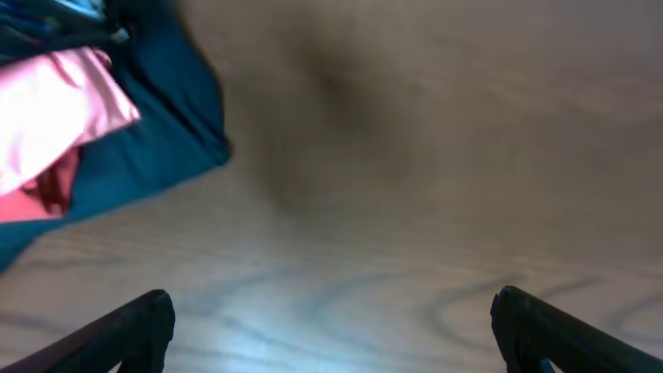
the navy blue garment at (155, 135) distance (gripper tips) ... 227 millimetres.
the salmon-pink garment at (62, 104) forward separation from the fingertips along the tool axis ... 135 millimetres.
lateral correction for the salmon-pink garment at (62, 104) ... Left.
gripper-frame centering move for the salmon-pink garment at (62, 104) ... 166 millimetres left, 28 millimetres up.
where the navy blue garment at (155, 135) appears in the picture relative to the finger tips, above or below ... Above.
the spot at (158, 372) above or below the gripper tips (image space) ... Below.
